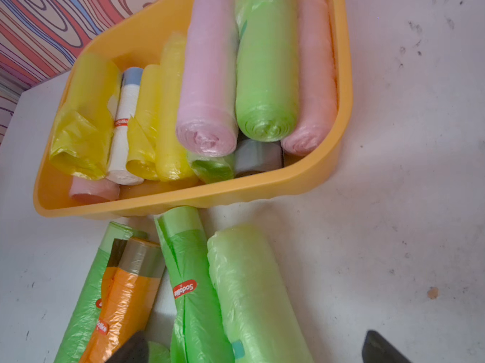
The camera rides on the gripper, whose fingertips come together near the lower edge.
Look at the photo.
Input: I need the approach-axis distance from the fingertips to the red label at column 186, row 288. Reply in plain English.
Output: Still 4 inches.
Input: is the red label at column 186, row 288 on the gripper's right side
Write 1 for yes and 0 for no.
Output: 0
